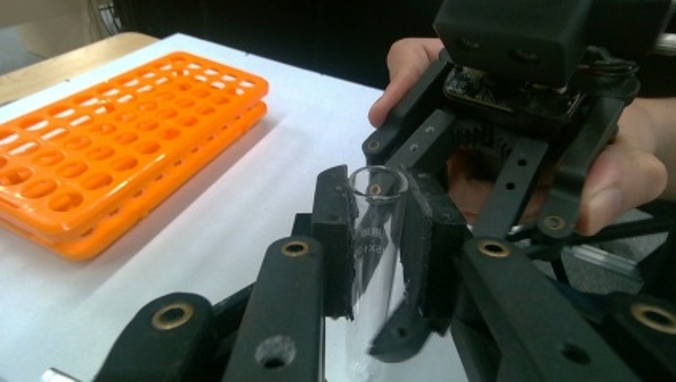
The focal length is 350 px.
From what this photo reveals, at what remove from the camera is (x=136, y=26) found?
4.261ft

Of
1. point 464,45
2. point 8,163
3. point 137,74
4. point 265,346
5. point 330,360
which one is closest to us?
point 265,346

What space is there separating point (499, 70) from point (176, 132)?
10.01 inches

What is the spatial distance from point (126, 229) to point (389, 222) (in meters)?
0.23

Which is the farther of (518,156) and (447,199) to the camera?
(518,156)

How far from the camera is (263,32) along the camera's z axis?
115.7cm

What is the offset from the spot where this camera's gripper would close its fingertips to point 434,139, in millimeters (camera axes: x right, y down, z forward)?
(27, -22, 22)

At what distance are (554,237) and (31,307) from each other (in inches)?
11.24

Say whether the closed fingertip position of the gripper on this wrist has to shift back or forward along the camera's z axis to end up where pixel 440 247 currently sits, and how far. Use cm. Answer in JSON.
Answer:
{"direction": "back", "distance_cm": 3.1}

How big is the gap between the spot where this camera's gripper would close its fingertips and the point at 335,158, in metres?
0.26

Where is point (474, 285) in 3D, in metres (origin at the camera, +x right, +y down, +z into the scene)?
(0.027, 0.019, 0.068)

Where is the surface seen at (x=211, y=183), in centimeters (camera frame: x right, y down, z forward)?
(-11.5, -0.7, 31.5)

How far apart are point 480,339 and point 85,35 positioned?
2045 millimetres

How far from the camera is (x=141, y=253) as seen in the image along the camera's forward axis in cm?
25.2

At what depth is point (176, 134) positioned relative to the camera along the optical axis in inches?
11.32

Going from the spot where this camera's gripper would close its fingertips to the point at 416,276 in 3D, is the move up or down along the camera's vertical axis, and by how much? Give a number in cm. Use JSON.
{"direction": "down", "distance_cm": 1.9}

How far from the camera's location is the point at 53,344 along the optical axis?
201mm

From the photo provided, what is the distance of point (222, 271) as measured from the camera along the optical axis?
0.822ft

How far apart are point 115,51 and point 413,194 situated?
596 mm

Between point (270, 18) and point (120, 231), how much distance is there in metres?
1.05

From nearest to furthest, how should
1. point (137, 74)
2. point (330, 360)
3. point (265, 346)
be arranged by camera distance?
point (265, 346)
point (330, 360)
point (137, 74)

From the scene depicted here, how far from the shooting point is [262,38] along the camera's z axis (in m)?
1.17

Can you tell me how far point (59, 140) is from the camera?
25.6 cm

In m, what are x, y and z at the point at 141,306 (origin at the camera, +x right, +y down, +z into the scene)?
(-0.128, 0.075, 0.224)

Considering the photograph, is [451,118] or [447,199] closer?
[447,199]

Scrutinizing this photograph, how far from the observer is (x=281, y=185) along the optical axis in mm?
324
